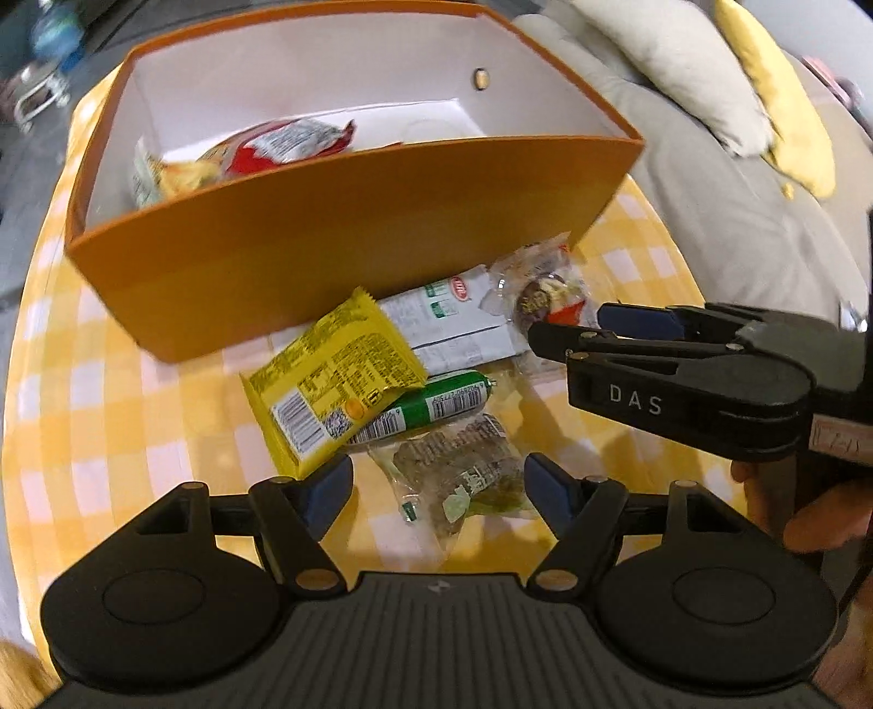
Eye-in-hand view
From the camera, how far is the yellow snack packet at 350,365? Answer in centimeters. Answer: Estimated at 19.0cm.
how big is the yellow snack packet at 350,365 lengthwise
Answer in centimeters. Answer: It comes to about 8.4cm.
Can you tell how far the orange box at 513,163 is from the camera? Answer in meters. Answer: Looks like 0.172m.
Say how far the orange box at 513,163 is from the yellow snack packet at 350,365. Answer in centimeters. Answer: 12.3cm
